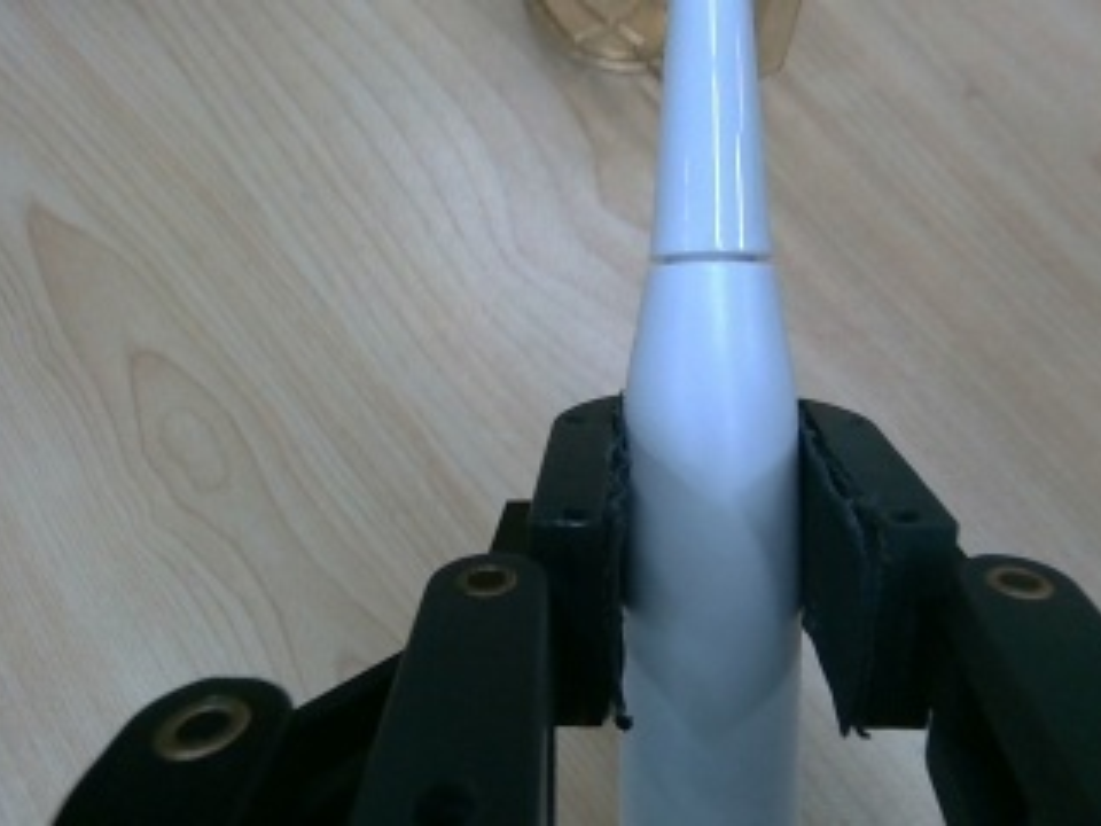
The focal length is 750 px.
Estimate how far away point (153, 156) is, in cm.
20.7
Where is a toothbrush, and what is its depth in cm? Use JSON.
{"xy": [710, 597], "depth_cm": 9.0}
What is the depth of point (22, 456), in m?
0.186
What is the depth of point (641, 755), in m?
0.098
